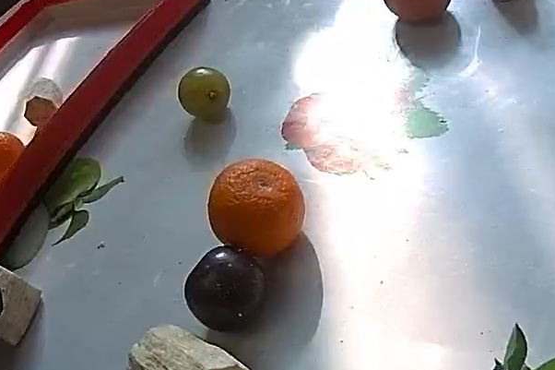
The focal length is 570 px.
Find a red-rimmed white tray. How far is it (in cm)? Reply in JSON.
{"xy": [87, 35], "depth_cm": 38.2}
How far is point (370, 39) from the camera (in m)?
0.28
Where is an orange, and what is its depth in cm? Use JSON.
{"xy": [255, 202], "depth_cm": 18.9}
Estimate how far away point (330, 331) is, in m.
0.18
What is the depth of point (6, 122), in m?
0.34
